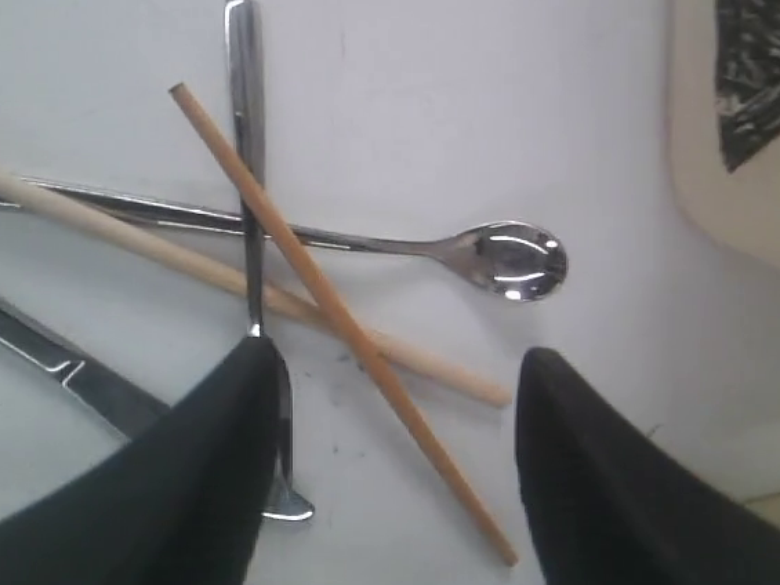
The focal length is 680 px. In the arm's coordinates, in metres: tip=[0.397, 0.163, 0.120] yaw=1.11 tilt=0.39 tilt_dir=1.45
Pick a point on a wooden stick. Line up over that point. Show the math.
Wooden stick: pixel (257, 202)
Spot straight below the gripper: (278, 262)
Offset right in the image ≈ -0.008 m
Offset up in the image ≈ 0.022 m
Image right, in the arm's axes = (cos(yaw), sin(yaw)) = (cos(1.11), sin(1.11)) = (0.445, 0.896)
Image up, in the arm's axes = (-sin(yaw), cos(yaw)) = (-0.896, 0.445)
Move = offset right · image right + offset up · image up = -0.008 · (0.445, 0.896) + 0.022 · (-0.896, 0.445) = (-0.023, 0.003) m
Goal = tip + move = (0.397, 0.163) + (-0.023, 0.003) = (0.374, 0.166) m
Distance to move = √((-0.023)² + 0.003²) = 0.023 m
Lined up already (within 0.02 m)? 0.023 ≥ 0.02, so no
